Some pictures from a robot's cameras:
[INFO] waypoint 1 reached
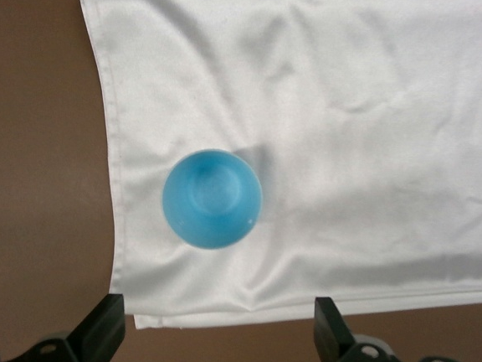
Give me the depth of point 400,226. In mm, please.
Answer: 333
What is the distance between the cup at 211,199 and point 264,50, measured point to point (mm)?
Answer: 170
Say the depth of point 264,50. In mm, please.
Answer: 320
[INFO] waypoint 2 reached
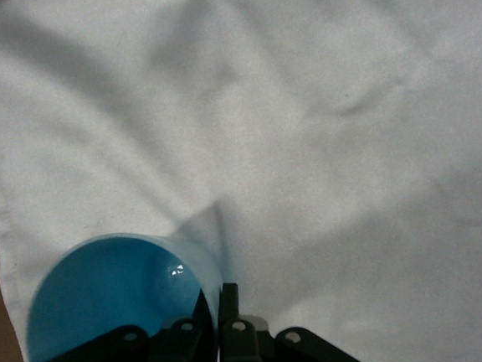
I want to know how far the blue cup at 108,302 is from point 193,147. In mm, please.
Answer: 103
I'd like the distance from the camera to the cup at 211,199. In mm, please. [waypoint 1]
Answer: 235
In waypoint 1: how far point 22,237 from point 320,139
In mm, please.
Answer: 315
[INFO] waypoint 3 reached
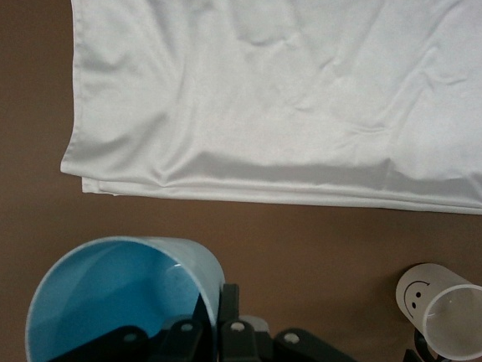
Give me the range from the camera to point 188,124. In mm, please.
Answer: 438
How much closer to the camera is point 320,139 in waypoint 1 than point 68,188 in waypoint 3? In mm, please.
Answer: 132
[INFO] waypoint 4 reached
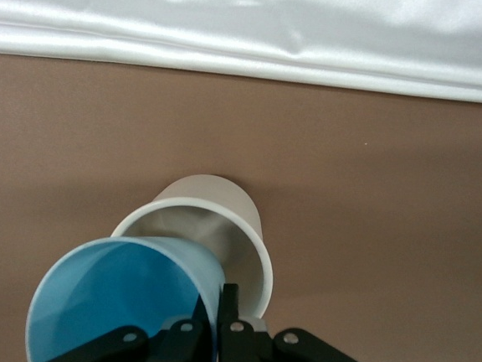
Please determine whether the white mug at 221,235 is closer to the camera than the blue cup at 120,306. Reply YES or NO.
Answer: NO
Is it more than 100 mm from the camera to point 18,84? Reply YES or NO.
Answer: YES
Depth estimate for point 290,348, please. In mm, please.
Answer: 103
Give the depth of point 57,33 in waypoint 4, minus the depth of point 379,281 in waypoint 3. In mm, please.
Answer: -230
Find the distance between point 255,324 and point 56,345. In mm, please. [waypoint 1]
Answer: 261
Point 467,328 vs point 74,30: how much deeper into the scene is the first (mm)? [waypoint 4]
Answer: 47
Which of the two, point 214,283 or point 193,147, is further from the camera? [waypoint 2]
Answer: point 193,147
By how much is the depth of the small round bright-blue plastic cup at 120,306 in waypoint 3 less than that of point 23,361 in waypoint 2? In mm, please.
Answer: 30
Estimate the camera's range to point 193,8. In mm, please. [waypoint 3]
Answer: 424
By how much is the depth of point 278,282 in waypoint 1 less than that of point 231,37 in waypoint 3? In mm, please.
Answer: 102
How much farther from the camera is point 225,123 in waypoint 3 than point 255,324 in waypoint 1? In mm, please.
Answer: 102
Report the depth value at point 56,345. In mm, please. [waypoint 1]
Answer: 105
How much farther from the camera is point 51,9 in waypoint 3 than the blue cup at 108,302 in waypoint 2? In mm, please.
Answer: 255
